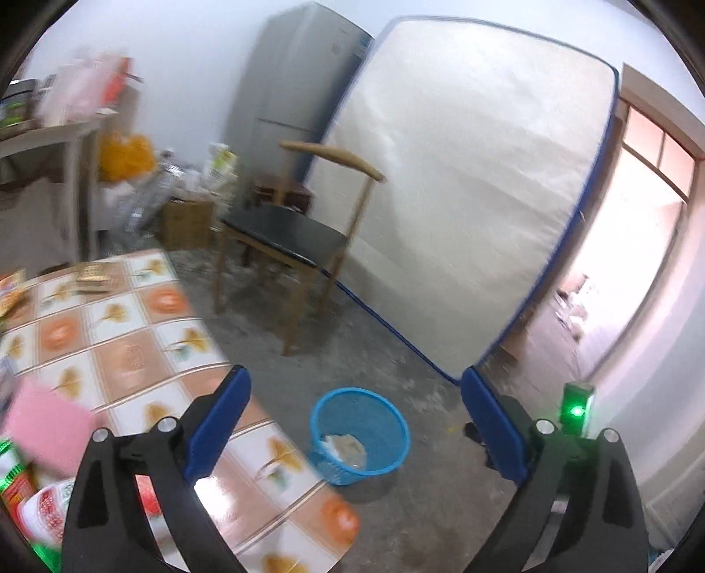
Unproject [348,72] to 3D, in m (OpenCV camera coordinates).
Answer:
(-0.027, -1.478, 1.335)

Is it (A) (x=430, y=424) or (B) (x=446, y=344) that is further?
(B) (x=446, y=344)

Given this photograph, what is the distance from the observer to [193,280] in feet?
3.618

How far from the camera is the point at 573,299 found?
332.2 cm

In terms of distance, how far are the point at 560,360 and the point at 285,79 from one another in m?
3.082

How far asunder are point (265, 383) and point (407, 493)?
586 mm

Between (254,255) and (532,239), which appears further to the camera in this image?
(254,255)

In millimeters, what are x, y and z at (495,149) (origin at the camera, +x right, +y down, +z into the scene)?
(615, -634, 929)

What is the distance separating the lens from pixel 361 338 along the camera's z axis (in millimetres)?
1236

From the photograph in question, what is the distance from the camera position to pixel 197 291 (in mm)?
1061

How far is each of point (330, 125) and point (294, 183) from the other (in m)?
0.493

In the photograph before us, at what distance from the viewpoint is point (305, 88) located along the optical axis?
4.176 feet

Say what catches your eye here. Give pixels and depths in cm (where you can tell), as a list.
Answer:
- mattress [463,176]: 104.0 cm
- grey fridge [291,79]: 118.3 cm
- blue mesh waste basket [370,408]

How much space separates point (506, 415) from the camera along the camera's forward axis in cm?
7.2

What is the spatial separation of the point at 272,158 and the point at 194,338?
58.88 inches

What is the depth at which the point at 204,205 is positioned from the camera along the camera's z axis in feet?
3.982

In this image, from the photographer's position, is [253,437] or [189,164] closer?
[253,437]

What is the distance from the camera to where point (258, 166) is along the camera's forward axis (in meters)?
1.455
